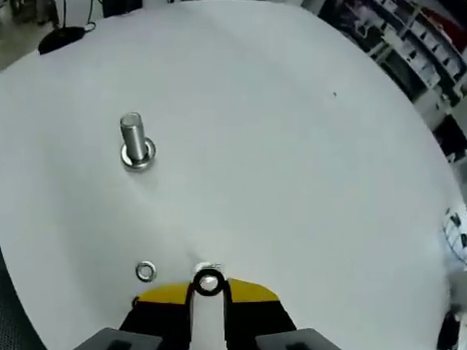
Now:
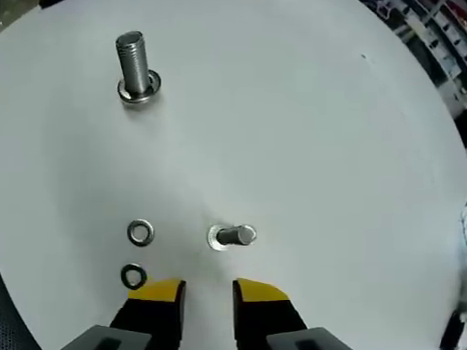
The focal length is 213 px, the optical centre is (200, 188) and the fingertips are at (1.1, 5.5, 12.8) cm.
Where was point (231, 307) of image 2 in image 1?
[222, 308]
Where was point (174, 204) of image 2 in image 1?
[171, 249]
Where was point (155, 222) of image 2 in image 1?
[157, 263]
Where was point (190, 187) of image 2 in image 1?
[184, 235]
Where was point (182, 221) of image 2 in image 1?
[178, 261]
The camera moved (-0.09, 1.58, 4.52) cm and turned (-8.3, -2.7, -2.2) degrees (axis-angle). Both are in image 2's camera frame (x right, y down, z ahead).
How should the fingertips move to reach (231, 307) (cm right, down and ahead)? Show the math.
Same point in image 1: (222, 308)
Lens distortion: too large to triangulate
Depth by eye ~ 13.4 cm
Right of the camera ~ 2.3 cm
Down from the camera ~ 8.6 cm
Offset = (right, down, depth) - fingertips = (2.3, 8.6, 13.4) - (1.1, 5.5, 12.8) = (1.2, 3.1, 0.6) cm
If I closed now, would that point be between the fingertips? no
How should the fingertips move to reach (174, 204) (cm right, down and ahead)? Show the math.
Same point in image 1: (171, 249)
Lens distortion: too large to triangulate
Depth by eye ~ 14.8 cm
Right of the camera = (x - centre x) * depth / focal length = (174 - 200) * 14.8 / 213 = -1.8 cm
Down from the camera = (y - centre y) * depth / focal length = (204 - 188) * 14.8 / 213 = 1.1 cm
Offset = (right, down, depth) - fingertips = (-1.8, 1.1, 14.8) - (1.1, 5.5, 12.8) = (-2.9, -4.4, 2.0) cm
If I closed now, would that point be between the fingertips? no
